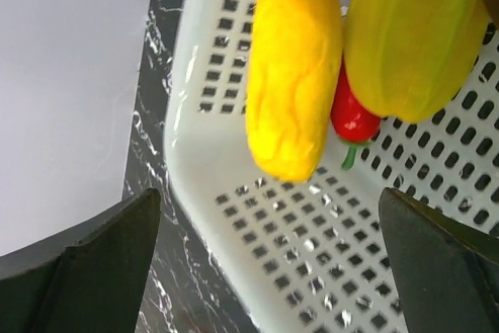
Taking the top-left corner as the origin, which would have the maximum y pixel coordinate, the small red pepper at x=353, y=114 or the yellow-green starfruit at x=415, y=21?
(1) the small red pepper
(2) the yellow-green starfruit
(1)
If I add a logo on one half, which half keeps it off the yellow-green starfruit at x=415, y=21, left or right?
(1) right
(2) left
(2)
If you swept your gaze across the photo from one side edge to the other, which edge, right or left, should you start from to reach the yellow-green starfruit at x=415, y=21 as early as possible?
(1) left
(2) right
(2)
